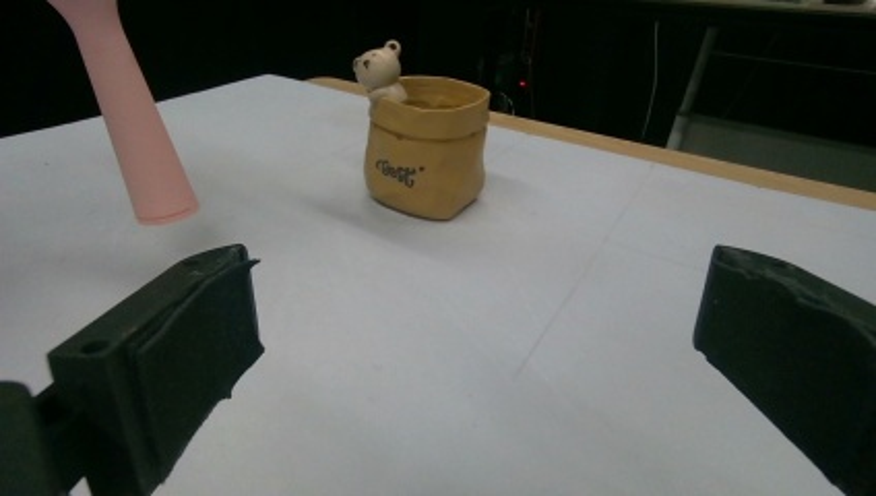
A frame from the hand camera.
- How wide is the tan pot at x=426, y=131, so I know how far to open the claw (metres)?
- Around 0.076 m across.
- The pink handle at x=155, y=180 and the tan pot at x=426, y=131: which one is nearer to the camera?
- Closer: the pink handle
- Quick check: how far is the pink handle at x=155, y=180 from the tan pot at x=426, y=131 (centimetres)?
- Around 14.8 cm.
